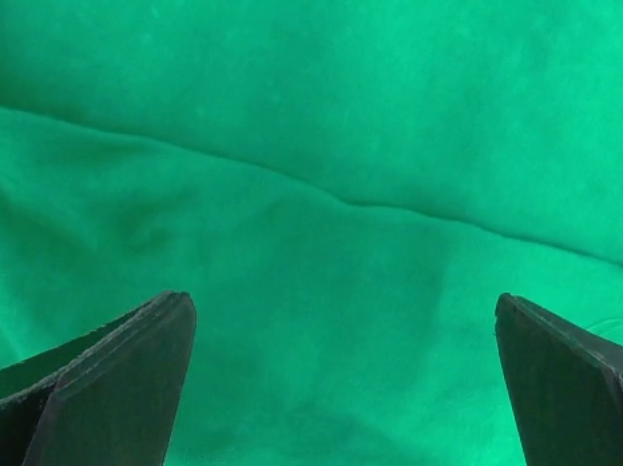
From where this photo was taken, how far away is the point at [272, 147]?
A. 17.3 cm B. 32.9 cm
A.
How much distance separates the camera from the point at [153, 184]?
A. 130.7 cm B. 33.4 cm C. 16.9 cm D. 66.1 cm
C.
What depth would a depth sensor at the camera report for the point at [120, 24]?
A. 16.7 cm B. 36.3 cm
A.
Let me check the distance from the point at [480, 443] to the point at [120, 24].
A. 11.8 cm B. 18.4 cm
B.
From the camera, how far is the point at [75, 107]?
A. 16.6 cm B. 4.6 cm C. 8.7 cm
A.
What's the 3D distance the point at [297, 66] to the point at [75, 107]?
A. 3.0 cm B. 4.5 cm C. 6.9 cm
C.
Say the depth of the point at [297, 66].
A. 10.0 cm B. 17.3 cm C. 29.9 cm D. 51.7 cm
B.
